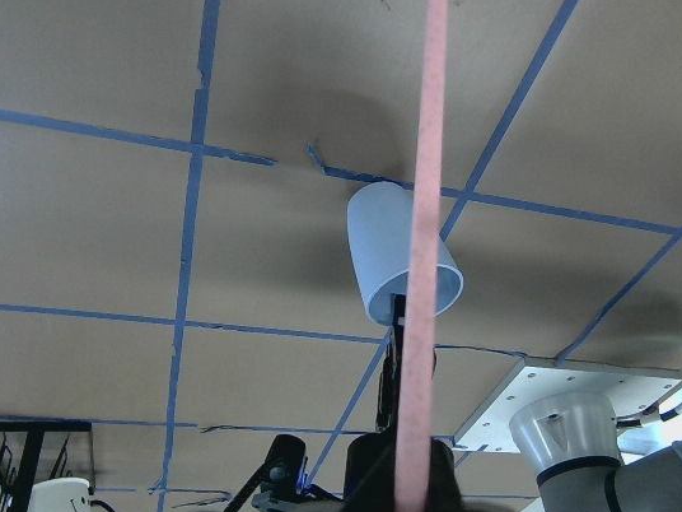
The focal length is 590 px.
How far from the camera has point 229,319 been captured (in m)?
0.656

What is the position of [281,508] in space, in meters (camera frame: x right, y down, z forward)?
(-0.039, 0.167, 0.391)

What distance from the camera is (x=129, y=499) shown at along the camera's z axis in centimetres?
101.0

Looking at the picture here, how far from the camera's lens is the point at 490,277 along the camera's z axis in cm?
63.2

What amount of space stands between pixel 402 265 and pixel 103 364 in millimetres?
437

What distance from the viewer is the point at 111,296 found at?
0.612 metres

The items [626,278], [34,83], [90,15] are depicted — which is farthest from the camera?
[626,278]

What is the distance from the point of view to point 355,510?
118 millimetres

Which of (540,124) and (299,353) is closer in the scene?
(540,124)

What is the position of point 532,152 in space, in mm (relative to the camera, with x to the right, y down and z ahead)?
(166, -90, 508)

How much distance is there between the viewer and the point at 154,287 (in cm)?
60.6

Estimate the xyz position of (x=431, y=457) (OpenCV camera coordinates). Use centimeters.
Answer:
(2.2, 4.9, 14.3)

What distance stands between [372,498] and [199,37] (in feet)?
1.207

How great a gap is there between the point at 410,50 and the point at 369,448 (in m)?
0.285

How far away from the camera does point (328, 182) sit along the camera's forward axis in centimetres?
51.9

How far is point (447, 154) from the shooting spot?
1.655ft

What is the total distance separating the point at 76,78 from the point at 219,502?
0.836 metres

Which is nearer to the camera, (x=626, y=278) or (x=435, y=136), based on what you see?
(x=435, y=136)

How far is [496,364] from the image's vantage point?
2.523 ft

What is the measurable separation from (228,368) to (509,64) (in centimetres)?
48.2

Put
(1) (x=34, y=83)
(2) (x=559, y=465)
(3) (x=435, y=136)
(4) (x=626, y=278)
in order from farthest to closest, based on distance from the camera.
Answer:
(2) (x=559, y=465) > (4) (x=626, y=278) > (1) (x=34, y=83) > (3) (x=435, y=136)

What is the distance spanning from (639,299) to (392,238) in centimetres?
38.8

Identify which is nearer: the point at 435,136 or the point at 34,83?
the point at 435,136
